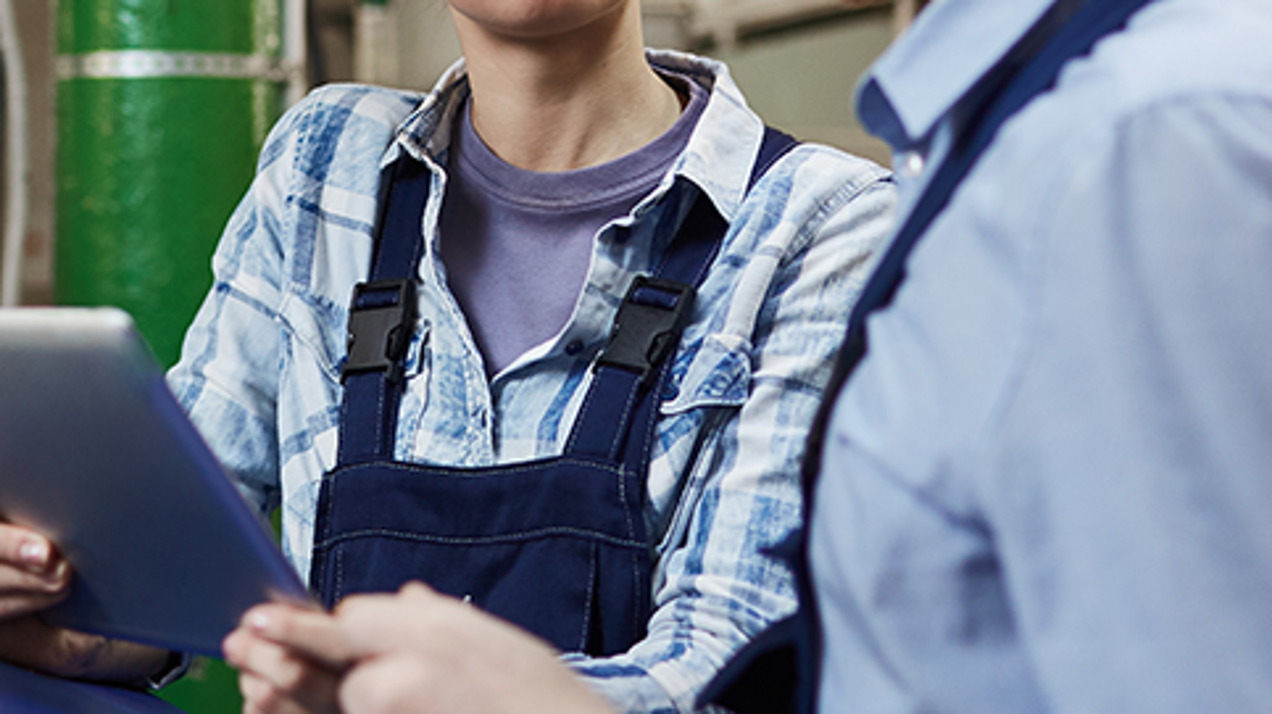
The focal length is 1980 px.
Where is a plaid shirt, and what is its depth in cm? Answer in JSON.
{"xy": [541, 391], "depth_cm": 130.1}
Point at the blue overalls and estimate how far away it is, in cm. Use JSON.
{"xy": [528, 507], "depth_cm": 124.5}
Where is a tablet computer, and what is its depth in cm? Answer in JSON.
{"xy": [80, 459], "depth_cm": 93.1}
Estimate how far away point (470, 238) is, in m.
1.381
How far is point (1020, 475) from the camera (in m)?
0.677
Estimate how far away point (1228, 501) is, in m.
0.636
